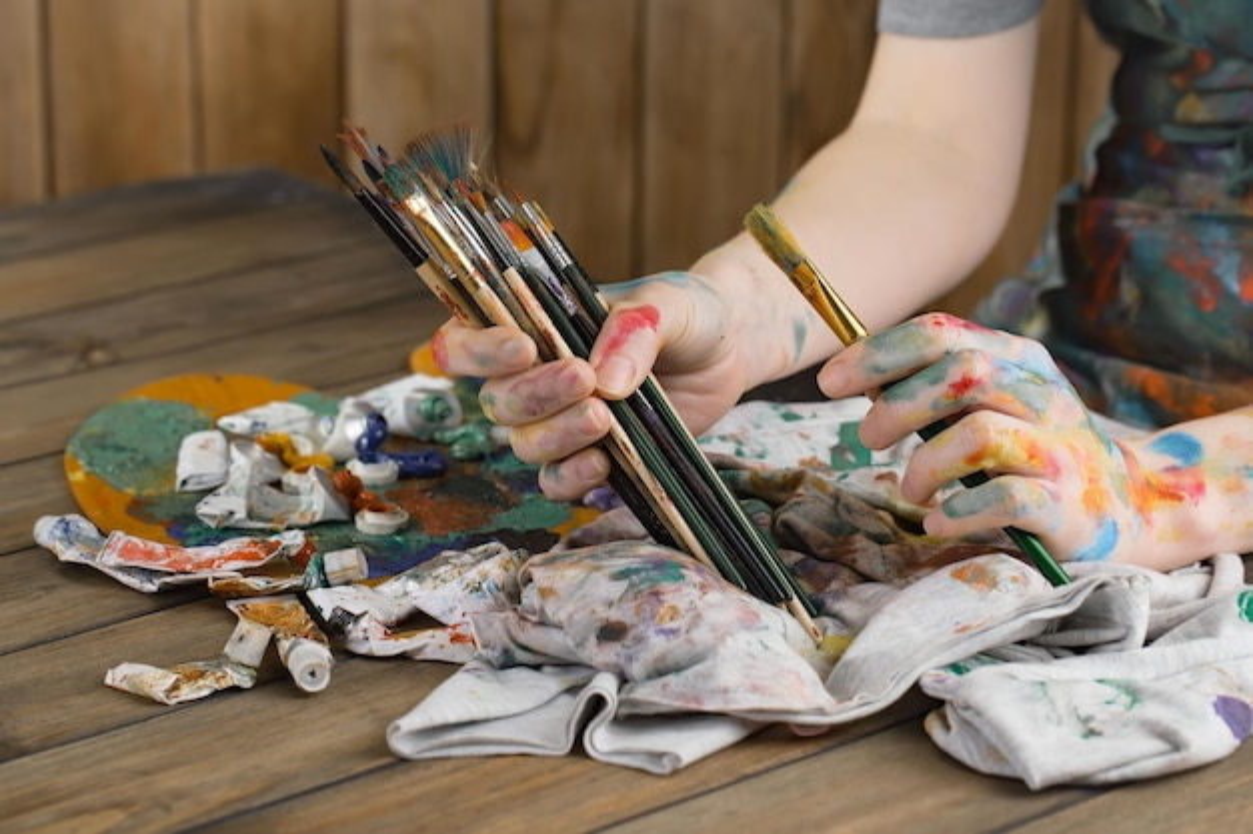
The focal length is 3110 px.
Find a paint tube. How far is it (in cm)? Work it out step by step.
Position in the image: (427, 597)
Edge pixels: (329, 623), (517, 575)
Apparent size = √((517 - 329)² + (623 - 575)²) = 194 px
Actual size ≈ 9.7 cm
Depth = focal length · actual size / apparent size = 3110 · 9.7 / 194 = 155.5 cm
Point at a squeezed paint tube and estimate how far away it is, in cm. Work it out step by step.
Position in the image: (161, 555)
Edge pixels: (37, 543), (301, 561)
Apparent size = √((301 - 37)² + (561 - 543)²) = 265 px
Actual size ≈ 13.7 cm
Depth = focal length · actual size / apparent size = 3110 · 13.7 / 265 = 160.8 cm
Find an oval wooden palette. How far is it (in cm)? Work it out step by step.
Position in the image: (193, 403)
Edge pixels: (69, 443), (589, 519)
Apparent size = √((589 - 69)² + (519 - 443)²) = 526 px
Actual size ≈ 29.3 cm
Depth = focal length · actual size / apparent size = 3110 · 29.3 / 526 = 173.2 cm
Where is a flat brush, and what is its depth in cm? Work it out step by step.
Position in the image: (857, 333)
Edge pixels: (749, 213), (1061, 585)
Apparent size = √((1061 - 749)² + (585 - 213)²) = 486 px
Actual size ≈ 23.6 cm
Depth = focal length · actual size / apparent size = 3110 · 23.6 / 486 = 151.0 cm
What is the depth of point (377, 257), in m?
2.188
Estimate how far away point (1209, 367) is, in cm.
183.4
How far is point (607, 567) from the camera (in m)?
1.490
